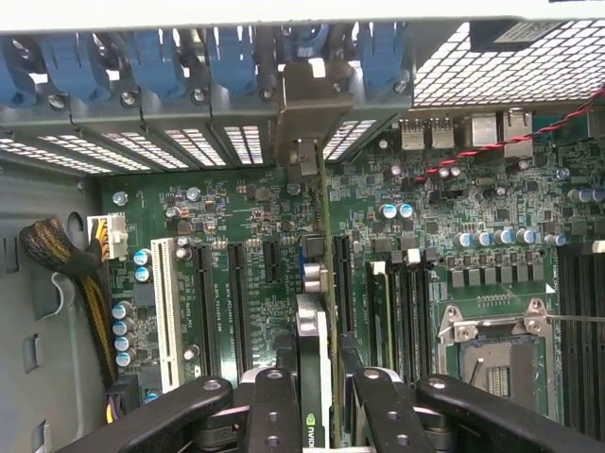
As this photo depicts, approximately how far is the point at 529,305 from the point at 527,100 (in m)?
0.12

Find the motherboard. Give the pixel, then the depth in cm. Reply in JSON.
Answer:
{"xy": [492, 208], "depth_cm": 23.0}

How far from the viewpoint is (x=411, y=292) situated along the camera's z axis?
22.4 centimetres

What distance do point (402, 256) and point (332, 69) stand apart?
0.12m

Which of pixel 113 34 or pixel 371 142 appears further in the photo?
pixel 371 142

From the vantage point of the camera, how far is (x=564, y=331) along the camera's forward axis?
9.21 inches

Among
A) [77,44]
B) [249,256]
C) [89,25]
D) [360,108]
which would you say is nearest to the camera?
[89,25]

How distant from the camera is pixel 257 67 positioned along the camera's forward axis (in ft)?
0.35

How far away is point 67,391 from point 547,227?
286 millimetres

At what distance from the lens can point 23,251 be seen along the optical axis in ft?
0.51

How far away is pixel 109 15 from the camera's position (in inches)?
2.67

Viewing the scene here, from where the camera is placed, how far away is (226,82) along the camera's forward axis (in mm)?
102

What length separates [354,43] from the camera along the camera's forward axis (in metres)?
0.10

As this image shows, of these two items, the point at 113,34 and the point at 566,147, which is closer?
the point at 113,34

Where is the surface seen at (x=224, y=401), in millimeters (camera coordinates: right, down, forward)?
(-20, 43, 94)

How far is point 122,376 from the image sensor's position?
214 millimetres

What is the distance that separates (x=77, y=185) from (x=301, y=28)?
16.1 cm

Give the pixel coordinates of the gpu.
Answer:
[316,311]

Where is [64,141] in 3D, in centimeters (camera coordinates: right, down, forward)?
(-8.2, -3.1, 12.7)
